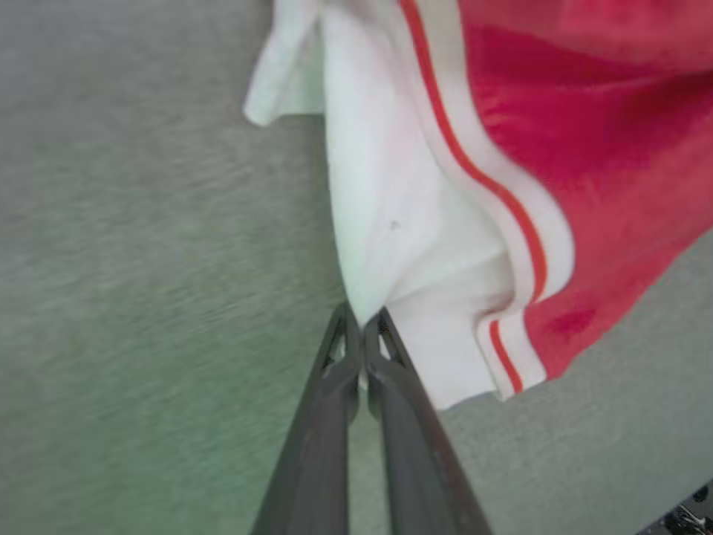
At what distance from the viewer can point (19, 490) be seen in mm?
95

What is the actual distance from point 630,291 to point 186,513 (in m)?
0.156

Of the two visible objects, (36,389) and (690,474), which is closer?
(36,389)

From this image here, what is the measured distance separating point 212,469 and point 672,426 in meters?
0.168

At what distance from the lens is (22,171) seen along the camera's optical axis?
9.2cm

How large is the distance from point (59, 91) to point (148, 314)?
6.4 cm

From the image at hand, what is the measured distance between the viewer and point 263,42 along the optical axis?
0.100 meters

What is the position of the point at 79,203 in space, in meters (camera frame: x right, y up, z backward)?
(-0.072, 0.017, -0.094)

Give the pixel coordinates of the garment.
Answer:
(425, 238)

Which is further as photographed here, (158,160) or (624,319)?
(624,319)

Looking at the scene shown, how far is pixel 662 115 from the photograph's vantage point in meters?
0.113

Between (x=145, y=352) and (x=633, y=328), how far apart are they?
15.8cm

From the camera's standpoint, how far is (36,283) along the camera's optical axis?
0.093m

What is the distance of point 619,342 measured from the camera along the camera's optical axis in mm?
127

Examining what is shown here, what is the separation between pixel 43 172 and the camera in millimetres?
93

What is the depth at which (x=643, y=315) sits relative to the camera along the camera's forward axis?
0.128 meters

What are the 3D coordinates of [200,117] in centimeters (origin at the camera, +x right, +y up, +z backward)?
(-4.2, 4.1, -9.8)
